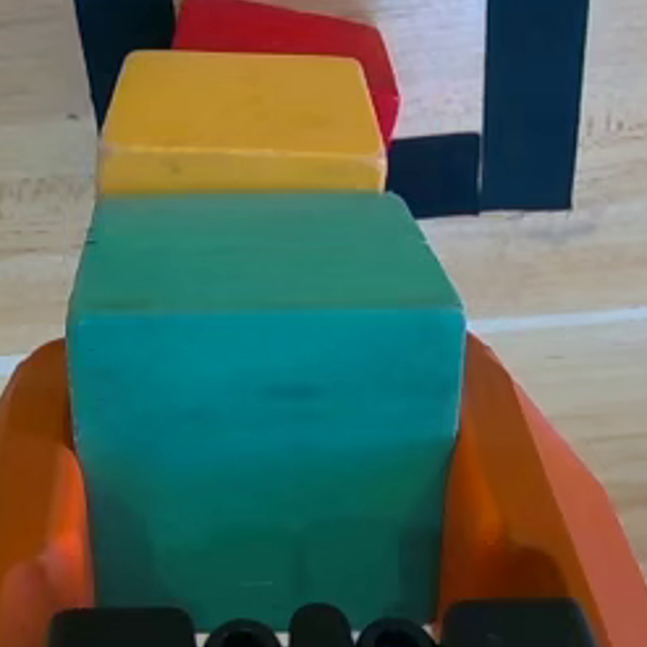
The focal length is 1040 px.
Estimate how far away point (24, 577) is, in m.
0.098
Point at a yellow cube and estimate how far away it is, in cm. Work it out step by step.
Pixel: (197, 119)
Endpoints: (106, 121), (375, 121)
Size in the image = 375 − 106 = 269 px
True size ≈ 3.7 cm
Depth = focal length × true size ÷ size in the image = 1040 × 3.7 ÷ 269 = 14.3 cm
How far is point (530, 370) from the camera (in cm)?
25.0
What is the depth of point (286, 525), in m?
0.119
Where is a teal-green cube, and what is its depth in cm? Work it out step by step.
Pixel: (260, 341)
Endpoints: (75, 413), (460, 406)
Size in the image = √((460 − 75)² + (413 − 406)²) = 385 px
True size ≈ 4.2 cm
Depth = focal length × true size ÷ size in the image = 1040 × 4.2 ÷ 385 = 11.3 cm
